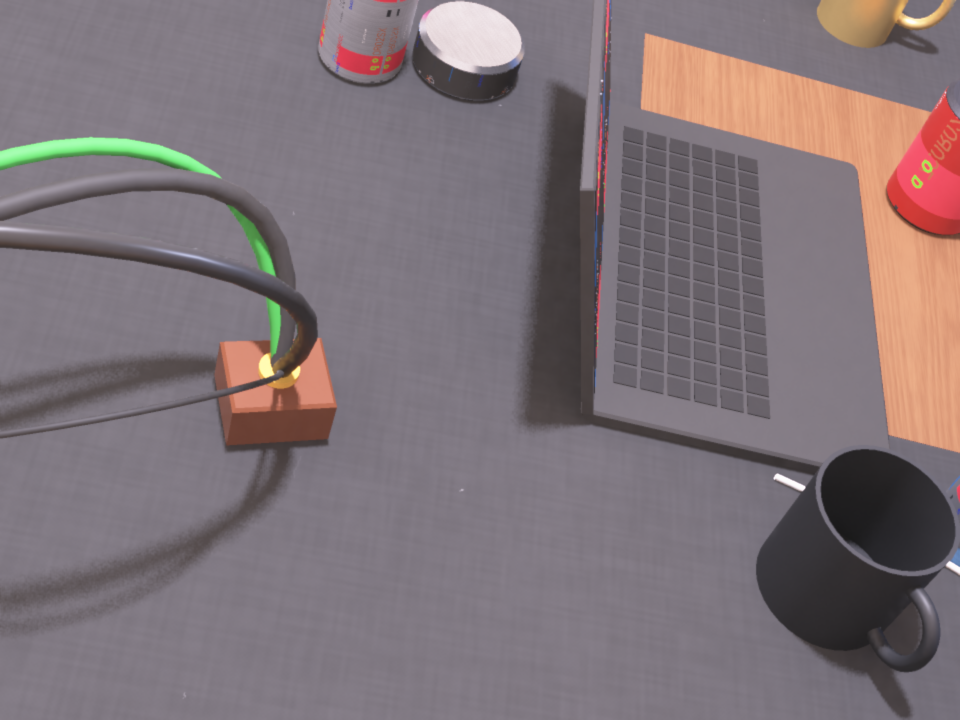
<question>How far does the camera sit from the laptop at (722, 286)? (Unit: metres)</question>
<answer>1.048</answer>
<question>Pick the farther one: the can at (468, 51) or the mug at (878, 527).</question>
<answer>can</answer>
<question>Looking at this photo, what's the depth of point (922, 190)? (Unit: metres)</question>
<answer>1.138</answer>
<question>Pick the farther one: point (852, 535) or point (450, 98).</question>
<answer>point (450, 98)</answer>
